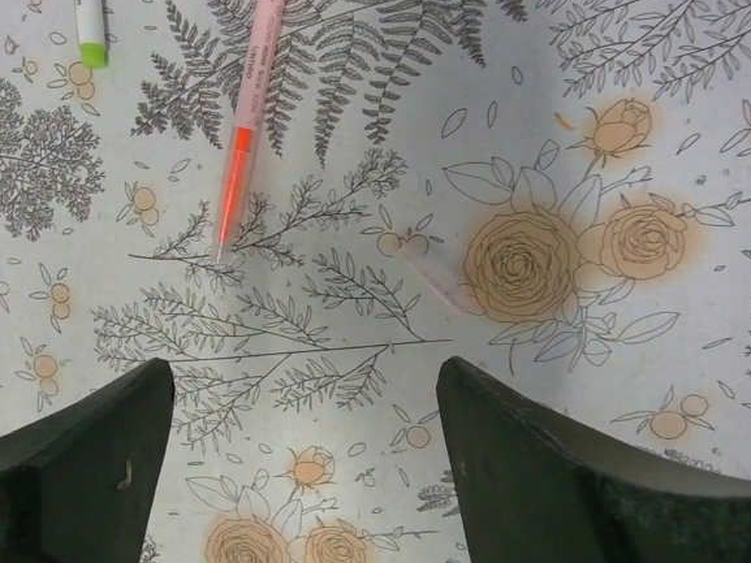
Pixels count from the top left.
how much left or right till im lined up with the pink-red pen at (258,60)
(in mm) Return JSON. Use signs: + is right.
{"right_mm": -18}
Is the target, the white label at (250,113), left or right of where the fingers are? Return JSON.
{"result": "left"}
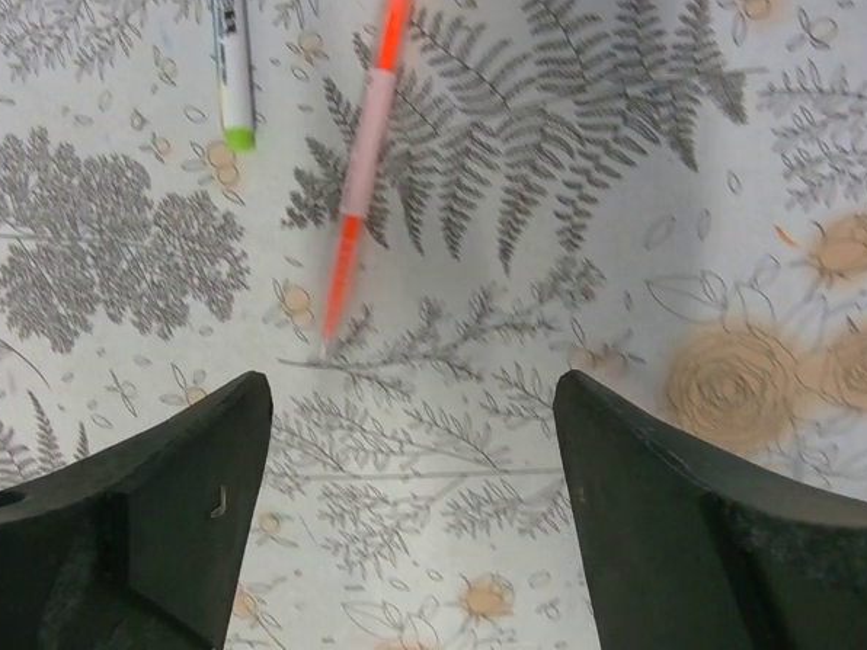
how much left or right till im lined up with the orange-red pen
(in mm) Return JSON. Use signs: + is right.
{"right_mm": -11}
